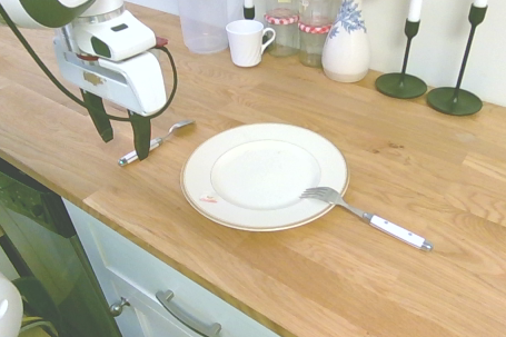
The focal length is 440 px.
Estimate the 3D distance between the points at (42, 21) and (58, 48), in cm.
19.4
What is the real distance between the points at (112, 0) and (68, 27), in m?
0.06
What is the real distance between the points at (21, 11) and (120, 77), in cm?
14.8
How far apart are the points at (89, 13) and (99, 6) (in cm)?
1.6
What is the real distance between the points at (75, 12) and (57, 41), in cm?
18.6
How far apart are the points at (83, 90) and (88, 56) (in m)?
0.10
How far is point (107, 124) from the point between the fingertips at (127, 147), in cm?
5.0
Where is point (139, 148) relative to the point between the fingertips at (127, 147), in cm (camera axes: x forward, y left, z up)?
-4.5, -3.4, -0.3
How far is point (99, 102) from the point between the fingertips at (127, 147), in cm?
7.9
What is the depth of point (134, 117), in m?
0.61
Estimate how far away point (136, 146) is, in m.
0.65
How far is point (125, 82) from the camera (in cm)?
56.4
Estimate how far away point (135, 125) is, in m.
0.62
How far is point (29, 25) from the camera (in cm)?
45.8
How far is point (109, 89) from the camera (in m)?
0.59
